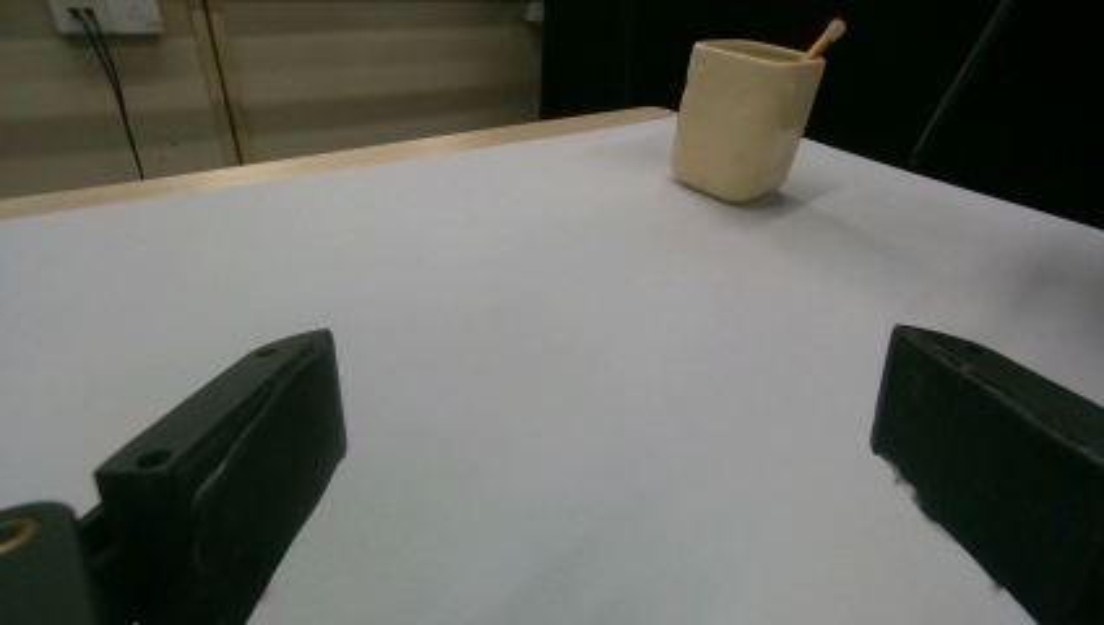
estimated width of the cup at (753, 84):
9.6 cm.
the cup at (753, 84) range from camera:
40.7 cm.
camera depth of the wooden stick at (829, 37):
42.0 cm.
